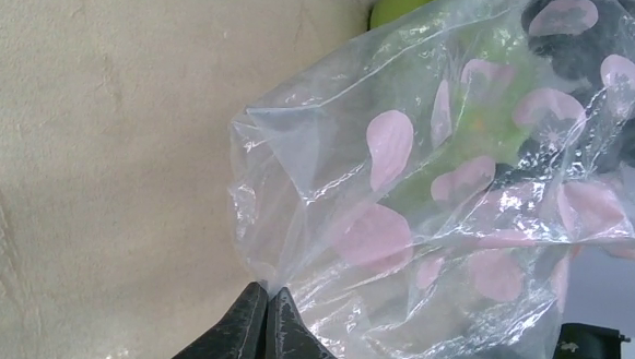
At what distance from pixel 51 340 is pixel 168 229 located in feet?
0.243

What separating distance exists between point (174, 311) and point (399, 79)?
0.497 ft

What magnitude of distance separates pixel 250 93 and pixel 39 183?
14.6 cm

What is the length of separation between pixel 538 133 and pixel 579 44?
48 millimetres

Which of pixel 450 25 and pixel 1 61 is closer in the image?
pixel 1 61

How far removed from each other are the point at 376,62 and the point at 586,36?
97mm

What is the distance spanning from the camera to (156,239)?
224 millimetres

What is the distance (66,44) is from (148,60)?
42 mm

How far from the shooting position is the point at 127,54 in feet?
0.742

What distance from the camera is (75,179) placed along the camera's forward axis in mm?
195

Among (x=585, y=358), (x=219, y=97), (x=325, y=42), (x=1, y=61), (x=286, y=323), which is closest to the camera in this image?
(x=286, y=323)

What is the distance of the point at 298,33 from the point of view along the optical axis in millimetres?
353

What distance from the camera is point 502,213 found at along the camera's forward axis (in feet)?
0.630

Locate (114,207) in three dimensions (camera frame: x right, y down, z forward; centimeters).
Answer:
(-9.2, 1.3, 20.8)

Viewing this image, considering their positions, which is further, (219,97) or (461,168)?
(219,97)

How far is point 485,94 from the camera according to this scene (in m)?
0.198

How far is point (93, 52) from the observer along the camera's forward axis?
211 mm

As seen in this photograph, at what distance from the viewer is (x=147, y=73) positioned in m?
0.234

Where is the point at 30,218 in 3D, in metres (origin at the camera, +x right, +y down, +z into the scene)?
(-0.112, 0.015, 0.177)

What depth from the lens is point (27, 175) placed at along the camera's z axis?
7.04 inches

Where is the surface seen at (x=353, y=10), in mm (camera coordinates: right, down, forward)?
(31, -149, 432)

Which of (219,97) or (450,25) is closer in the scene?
(450,25)

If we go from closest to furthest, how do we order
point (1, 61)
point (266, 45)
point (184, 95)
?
point (1, 61) < point (184, 95) < point (266, 45)
